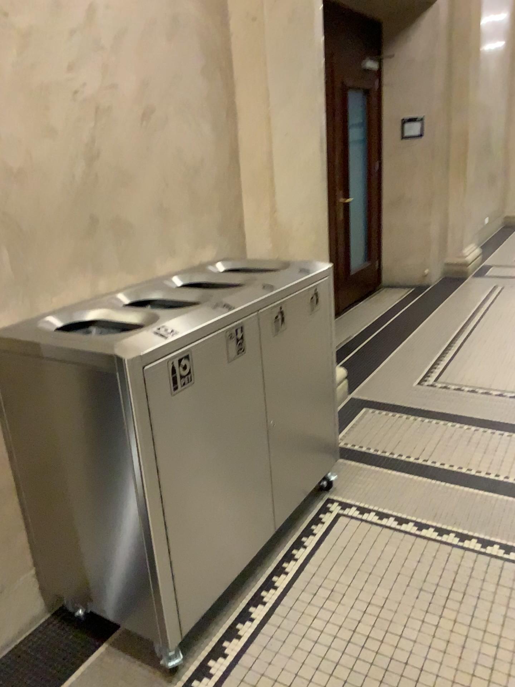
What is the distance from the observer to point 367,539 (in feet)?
7.18

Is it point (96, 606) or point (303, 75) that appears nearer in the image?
point (96, 606)

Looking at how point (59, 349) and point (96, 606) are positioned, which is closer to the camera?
point (59, 349)

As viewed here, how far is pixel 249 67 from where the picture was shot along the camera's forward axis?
2.53 meters

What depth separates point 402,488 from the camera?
8.15 feet

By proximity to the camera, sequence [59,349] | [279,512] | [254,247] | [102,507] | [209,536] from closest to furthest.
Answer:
[59,349] → [102,507] → [209,536] → [279,512] → [254,247]

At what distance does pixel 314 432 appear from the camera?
90.1 inches

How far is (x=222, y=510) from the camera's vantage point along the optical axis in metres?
1.79

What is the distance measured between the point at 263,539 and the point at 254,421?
50 cm

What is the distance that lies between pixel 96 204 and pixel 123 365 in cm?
83

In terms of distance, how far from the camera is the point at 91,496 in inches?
62.6

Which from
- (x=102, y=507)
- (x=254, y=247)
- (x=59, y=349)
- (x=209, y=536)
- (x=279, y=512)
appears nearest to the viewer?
(x=59, y=349)

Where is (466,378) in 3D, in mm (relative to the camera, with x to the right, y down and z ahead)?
(1298, 230, 3559)

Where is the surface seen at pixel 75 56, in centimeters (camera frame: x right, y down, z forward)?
(-59, -91, 183)

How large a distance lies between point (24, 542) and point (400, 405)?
215 cm

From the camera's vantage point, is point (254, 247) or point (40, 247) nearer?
point (40, 247)

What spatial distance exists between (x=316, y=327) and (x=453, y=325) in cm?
278

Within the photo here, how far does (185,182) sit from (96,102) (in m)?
0.53

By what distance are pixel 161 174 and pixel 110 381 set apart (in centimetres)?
112

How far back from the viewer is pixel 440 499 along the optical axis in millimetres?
2389

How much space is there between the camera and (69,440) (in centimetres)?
156

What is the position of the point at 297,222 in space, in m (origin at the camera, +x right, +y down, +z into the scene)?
(0.20, -0.61, 2.91)

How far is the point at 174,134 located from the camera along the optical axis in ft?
7.49
